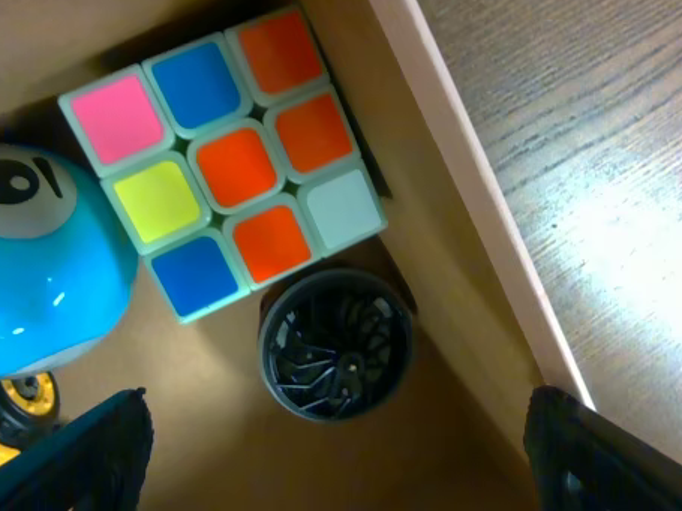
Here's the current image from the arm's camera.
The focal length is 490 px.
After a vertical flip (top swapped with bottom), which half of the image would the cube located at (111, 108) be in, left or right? left
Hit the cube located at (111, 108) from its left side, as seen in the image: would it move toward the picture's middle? yes
